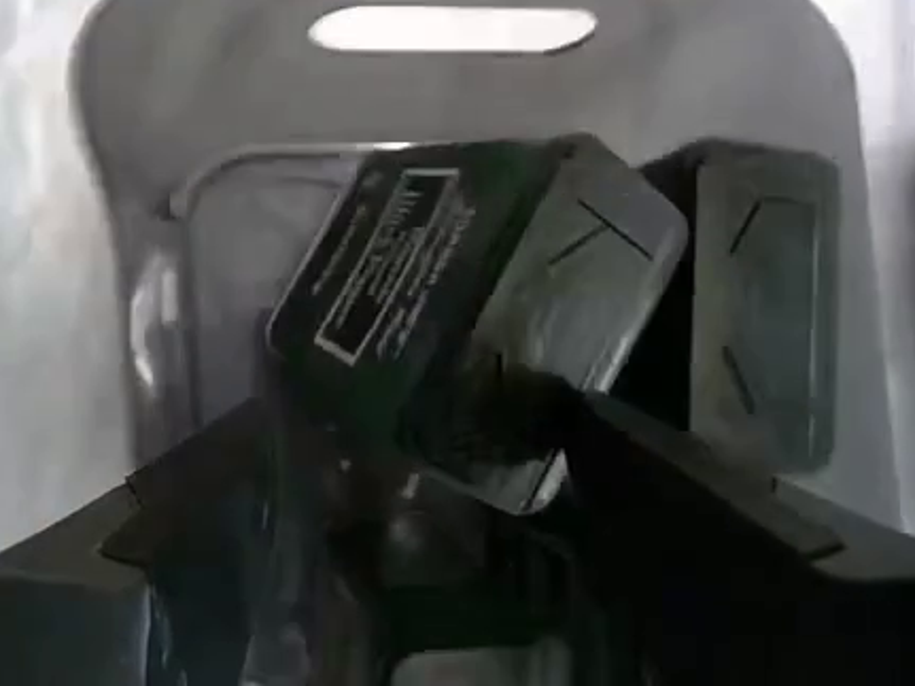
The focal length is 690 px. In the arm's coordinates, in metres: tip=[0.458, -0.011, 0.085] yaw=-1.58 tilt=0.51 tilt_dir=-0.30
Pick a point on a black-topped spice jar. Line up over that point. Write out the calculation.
Black-topped spice jar: pixel (419, 281)
Spot straight below the gripper: (430, 424)
Gap right in the picture ≈ -0.002 m
Gap up in the picture ≈ 0.022 m
Picture right, in the arm's axes = (cos(yaw), sin(yaw)) = (cos(-1.58), sin(-1.58)) = (-0.009, -1.000)
Picture up, in the arm's axes = (-sin(yaw), cos(yaw)) = (1.000, -0.009)
Move = gap right · picture right + gap up · picture up = -0.002 · (-0.009, -1.000) + 0.022 · (1.000, -0.009) = (0.022, 0.002) m
Goal = tip + move = (0.458, -0.011) + (0.022, 0.002) = (0.480, -0.009) m
Length of the move = √(0.022² + 0.002²) = 0.022 m
Lined up before moving (within 0.02 m)? 0.022 ≥ 0.02, so no
